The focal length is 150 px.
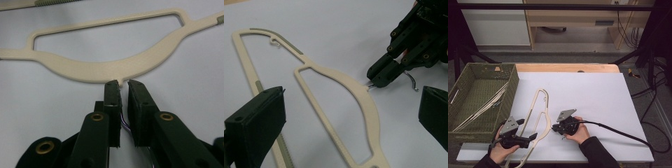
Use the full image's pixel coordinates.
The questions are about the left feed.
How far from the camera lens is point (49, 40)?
0.15 meters

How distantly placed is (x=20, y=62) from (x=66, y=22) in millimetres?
61

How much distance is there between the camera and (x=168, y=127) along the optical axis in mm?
61

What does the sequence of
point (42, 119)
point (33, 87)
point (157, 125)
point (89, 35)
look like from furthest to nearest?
point (89, 35) > point (33, 87) > point (42, 119) > point (157, 125)

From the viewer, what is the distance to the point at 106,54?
5.30 inches

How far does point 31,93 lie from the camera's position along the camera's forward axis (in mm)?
123

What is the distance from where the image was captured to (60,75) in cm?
12.8

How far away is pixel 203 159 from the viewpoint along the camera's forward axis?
47mm

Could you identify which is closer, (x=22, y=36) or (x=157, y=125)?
(x=157, y=125)

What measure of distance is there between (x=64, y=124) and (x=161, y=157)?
0.06 m

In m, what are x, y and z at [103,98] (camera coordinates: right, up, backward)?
(-0.006, -0.009, -0.099)

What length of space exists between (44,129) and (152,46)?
107mm

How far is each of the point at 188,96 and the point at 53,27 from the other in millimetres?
140

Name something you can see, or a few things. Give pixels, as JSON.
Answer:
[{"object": "wire", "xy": [122, 122]}]

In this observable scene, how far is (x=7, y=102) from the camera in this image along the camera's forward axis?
12.0 cm

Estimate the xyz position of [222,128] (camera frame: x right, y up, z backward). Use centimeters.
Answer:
(7.2, -2.9, -9.9)

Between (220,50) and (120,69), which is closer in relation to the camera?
(120,69)

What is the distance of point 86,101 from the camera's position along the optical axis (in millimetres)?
98
